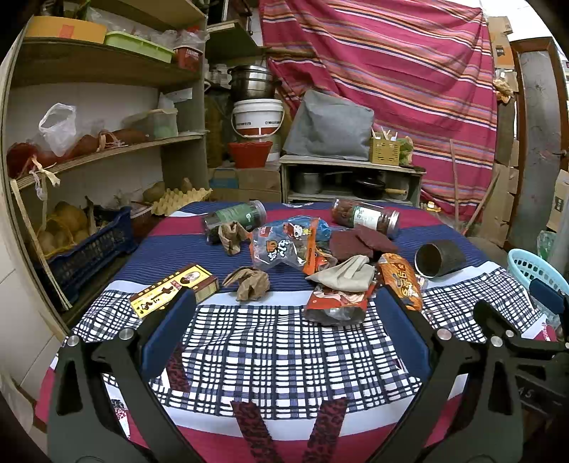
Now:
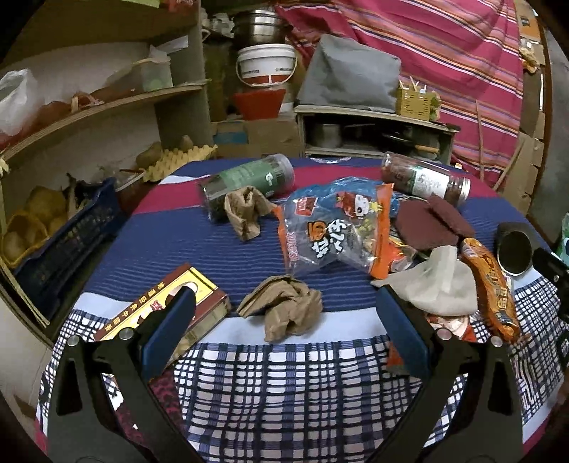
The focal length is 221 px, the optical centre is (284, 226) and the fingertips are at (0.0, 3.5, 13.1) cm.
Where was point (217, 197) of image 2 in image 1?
[213, 227]
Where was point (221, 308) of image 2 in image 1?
[213, 285]
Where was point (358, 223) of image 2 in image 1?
[296, 242]
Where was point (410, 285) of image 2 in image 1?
[322, 273]
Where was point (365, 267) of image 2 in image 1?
[299, 267]
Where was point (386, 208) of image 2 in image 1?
[314, 232]
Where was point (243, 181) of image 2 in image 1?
[231, 218]
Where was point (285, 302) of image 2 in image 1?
[248, 278]
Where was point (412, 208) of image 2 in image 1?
[343, 234]
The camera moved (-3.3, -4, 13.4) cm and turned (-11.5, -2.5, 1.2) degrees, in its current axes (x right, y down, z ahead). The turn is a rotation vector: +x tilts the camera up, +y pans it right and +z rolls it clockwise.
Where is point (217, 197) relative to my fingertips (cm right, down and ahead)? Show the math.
Same point in image 1: (213, 227)
Lens distortion: small
Corrected for the turn = (213, 227) rotated by (11.5, 2.5, -1.2) degrees = (222, 184)
Shift in y = 184 − 197 = -13 px
Pixels from centre = 184 − 226 = -42 px
Depth = (focal length × move down − pixels from centre × move ahead) / shift = (221 × (-4) − (-42) × 13.4) / (-13) = (-884 − (-562.8)) / (-13) = -321.2 / (-13) = 24.7 cm
Right of the camera ≈ -7.8 cm
Down from the camera ≈ -3.4 cm
From the fingertips = (right, down, depth) − fingertips = (-7.8, -3.4, 24.7) − (0.0, 3.5, 13.1) = (-7.8, -6.9, 11.6) cm
Between the fingers? no
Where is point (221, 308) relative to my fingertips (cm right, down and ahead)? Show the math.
Same point in image 1: (213, 285)
Lens distortion: small
Corrected for the turn = (213, 285) rotated by (11.5, 2.5, -1.2) degrees = (226, 240)
Shift in y = 240 − 308 = -68 px
Pixels from centre = 240 − 226 = 14 px
Depth = (focal length × move down − pixels from centre × move ahead) / shift = (221 × (-4) − 14 × 13.4) / (-68) = (-884 − 187.6) / (-68) = -1071.6 / (-68) = 15.8 cm
Right of the camera ≈ -4.9 cm
Down from the camera ≈ 6.3 cm
From the fingertips = (right, down, depth) − fingertips = (-4.9, 6.3, 15.8) − (0.0, 3.5, 13.1) = (-4.9, 2.8, 2.7) cm
Between the fingers? no
